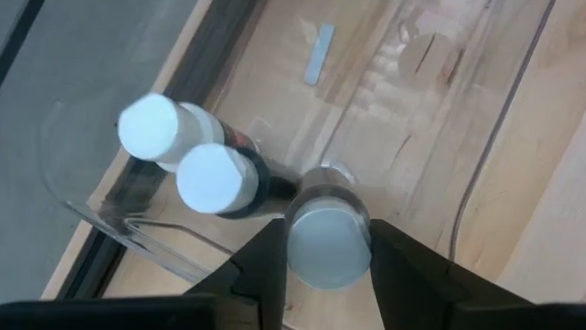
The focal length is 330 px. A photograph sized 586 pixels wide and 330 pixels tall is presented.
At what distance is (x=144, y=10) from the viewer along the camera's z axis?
1.251 m

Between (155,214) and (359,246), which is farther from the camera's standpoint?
(155,214)

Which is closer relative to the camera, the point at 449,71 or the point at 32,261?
the point at 449,71

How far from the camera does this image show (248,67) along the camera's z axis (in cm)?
24.1

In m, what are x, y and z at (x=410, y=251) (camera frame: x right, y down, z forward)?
(0.029, 0.022, 0.080)

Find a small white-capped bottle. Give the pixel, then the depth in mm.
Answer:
(328, 242), 95 mm

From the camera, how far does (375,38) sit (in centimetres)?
22.4

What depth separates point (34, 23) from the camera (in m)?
1.346

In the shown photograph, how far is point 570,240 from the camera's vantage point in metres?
0.183

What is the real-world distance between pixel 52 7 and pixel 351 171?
160.8cm

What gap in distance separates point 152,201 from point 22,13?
1.604 meters

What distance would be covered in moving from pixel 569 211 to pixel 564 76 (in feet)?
0.270

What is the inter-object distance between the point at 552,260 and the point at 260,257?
0.645ft

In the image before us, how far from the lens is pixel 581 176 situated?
0.186 metres

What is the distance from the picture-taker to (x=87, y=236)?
24.0 centimetres

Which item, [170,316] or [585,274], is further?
[585,274]

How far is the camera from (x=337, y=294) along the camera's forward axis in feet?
0.682

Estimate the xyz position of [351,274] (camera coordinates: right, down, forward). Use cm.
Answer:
(1.7, 3.2, 9.5)
